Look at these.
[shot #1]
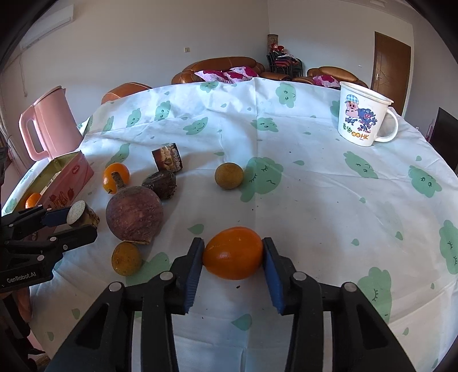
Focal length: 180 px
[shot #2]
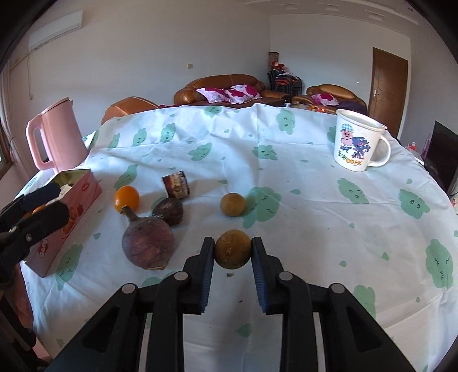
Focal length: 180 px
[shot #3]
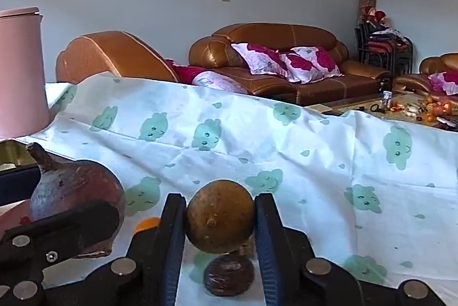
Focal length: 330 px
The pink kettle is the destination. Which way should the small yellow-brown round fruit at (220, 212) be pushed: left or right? left
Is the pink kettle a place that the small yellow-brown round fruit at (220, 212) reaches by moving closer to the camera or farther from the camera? farther
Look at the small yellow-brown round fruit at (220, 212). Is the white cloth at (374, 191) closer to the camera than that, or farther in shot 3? farther
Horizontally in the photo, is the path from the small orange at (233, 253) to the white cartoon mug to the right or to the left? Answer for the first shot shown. right
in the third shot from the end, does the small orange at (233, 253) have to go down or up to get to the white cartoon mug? up
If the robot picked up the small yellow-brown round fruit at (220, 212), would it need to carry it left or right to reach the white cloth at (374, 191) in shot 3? right
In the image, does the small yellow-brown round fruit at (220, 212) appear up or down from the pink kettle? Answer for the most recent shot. down
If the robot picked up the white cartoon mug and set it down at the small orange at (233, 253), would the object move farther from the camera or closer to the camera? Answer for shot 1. closer
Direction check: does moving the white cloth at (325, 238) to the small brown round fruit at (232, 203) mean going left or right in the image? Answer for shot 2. left
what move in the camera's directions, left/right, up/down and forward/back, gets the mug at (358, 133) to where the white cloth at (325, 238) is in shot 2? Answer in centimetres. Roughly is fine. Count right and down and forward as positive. (-11, 15, -5)
